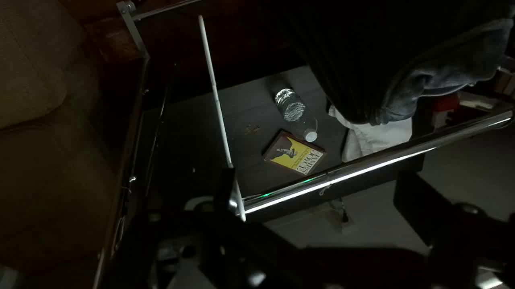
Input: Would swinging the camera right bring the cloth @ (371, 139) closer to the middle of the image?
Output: yes
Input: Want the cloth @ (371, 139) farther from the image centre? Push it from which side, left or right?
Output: left
